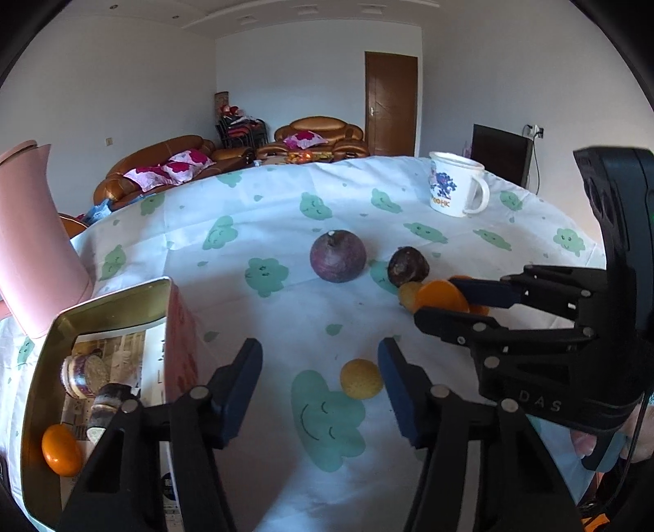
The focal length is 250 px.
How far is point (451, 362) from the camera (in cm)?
16.2
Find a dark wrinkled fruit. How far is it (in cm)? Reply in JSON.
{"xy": [407, 264], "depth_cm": 21.8}
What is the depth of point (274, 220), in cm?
34.7
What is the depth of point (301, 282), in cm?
23.9
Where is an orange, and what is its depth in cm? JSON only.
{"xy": [441, 294], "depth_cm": 14.9}
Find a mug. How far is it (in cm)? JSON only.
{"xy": [455, 178], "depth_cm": 33.0}
